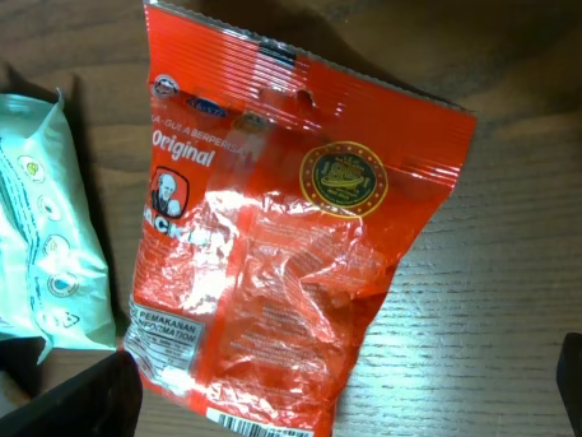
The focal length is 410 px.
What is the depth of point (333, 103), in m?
0.14
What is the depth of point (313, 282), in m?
0.14
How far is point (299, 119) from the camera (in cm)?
13.8
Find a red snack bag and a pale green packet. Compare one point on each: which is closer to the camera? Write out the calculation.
Red snack bag: at (307, 163), depth ≈ 13.5 cm
Pale green packet: at (29, 265), depth ≈ 19.0 cm
Depths: 13.5 < 19.0
Closer to the camera: red snack bag
